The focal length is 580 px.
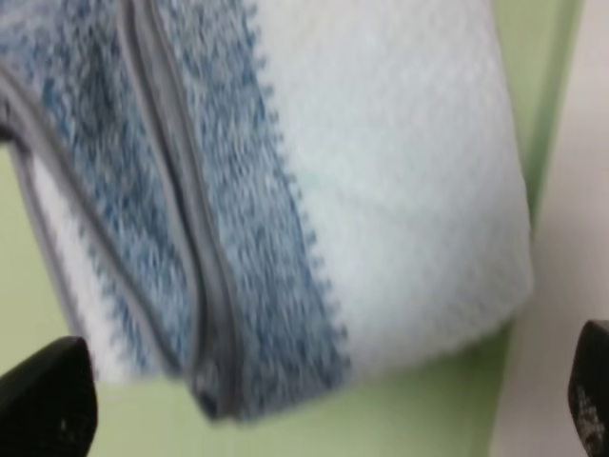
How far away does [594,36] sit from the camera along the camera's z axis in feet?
0.872

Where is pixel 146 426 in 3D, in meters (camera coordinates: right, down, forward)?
(-0.075, 0.095, 0.276)

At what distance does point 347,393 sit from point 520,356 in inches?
3.42

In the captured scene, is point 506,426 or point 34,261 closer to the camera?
point 34,261

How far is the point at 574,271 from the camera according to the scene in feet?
0.928

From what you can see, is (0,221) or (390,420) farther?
(390,420)

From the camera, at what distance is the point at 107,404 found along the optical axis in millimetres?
273

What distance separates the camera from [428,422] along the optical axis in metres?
0.287

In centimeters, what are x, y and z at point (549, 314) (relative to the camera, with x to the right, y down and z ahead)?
(11.9, 4.3, 28.5)

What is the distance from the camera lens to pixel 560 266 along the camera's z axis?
0.282 metres

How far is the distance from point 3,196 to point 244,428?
0.152 metres

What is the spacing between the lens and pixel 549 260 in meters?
0.281

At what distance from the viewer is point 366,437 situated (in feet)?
0.938

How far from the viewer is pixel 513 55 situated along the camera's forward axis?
0.859 feet

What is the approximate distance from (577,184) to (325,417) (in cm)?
16.4

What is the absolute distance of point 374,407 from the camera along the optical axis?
28.4 cm

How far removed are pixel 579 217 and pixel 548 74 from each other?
6.9cm

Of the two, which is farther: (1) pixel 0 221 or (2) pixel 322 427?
(2) pixel 322 427

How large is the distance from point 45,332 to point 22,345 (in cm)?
1.2

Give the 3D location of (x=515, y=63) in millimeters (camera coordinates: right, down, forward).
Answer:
(94, -73, 262)

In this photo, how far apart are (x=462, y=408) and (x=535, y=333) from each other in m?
0.051
